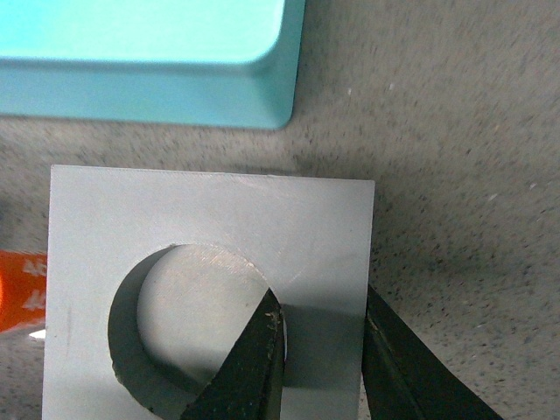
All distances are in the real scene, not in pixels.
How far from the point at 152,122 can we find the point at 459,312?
244 mm

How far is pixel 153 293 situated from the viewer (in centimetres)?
10.4

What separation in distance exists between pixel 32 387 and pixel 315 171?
0.25 meters

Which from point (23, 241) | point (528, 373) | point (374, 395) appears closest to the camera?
point (374, 395)

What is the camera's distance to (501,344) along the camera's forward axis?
0.20 meters

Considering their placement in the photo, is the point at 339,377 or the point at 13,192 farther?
the point at 13,192

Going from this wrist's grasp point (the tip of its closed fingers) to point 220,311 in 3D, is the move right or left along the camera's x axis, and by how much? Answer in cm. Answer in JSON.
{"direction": "left", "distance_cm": 2.6}

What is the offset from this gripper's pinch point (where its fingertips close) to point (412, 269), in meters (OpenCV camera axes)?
(0.074, 0.012, 0.115)

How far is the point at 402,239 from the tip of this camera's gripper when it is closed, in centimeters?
13.7

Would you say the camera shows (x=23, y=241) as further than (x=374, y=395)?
Yes

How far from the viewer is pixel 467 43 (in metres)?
0.23

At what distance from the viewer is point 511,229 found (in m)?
0.21

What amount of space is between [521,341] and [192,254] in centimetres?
20.3

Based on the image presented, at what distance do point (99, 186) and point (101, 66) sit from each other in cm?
9.2

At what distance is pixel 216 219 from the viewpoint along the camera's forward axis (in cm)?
9.2

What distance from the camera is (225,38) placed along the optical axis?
257mm

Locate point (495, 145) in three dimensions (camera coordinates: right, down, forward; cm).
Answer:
(13.5, -4.3, 21.7)

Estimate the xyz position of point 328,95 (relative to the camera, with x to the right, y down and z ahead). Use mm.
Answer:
(33, -81, 239)

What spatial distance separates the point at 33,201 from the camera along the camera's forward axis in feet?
0.87

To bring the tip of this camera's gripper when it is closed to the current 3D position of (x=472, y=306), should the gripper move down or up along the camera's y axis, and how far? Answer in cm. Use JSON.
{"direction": "down", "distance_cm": 3.3}

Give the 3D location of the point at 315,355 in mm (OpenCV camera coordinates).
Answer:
(9, 36, 89)

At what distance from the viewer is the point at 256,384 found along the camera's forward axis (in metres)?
0.06

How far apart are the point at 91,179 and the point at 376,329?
83mm

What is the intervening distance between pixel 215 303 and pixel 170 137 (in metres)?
0.18

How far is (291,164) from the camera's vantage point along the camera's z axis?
0.776 feet

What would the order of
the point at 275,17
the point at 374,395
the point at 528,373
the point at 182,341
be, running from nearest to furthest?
the point at 374,395 < the point at 182,341 < the point at 275,17 < the point at 528,373

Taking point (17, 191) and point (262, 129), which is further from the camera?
point (17, 191)
